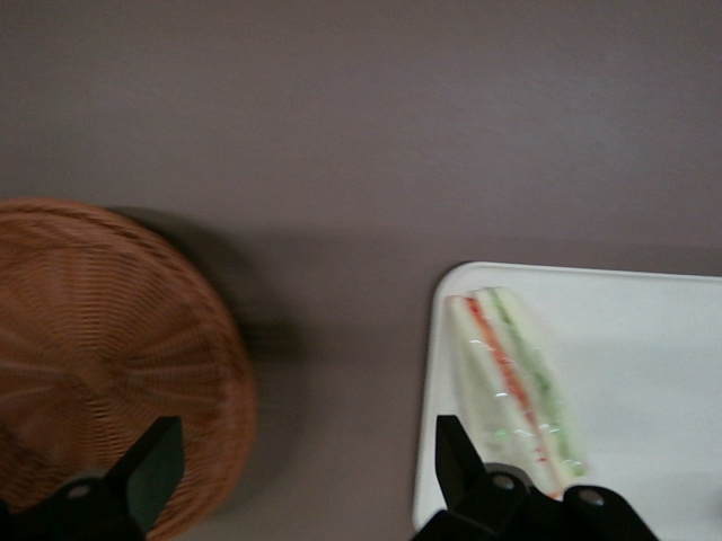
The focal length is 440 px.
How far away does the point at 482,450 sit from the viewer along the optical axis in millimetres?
380

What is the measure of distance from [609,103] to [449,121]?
0.384 feet

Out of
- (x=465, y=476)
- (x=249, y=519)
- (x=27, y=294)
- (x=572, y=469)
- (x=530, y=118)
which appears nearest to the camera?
(x=465, y=476)

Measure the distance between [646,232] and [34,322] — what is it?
1.643ft

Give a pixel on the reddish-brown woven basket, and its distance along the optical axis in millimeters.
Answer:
(102, 338), 366 millimeters

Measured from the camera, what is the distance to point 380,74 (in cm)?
32.1

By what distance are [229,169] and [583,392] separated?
0.34 m

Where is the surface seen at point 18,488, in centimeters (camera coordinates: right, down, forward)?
(-30.0, 18.5, 38.0)

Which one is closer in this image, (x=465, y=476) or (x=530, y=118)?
(x=465, y=476)

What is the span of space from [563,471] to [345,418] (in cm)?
19.7

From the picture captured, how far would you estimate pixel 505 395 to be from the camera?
0.37m

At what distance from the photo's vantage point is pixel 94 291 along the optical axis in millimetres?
355

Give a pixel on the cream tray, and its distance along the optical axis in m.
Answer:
(643,326), 0.351 m

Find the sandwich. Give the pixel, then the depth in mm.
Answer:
[514, 377], 362 mm

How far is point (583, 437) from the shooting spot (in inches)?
14.72

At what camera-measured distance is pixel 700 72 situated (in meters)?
0.31

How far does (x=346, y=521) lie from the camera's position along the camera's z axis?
1.331 ft

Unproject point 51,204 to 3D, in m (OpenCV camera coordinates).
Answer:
(-0.214, -0.049, 0.298)

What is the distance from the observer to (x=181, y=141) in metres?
0.34

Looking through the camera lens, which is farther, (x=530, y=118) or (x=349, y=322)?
(x=349, y=322)
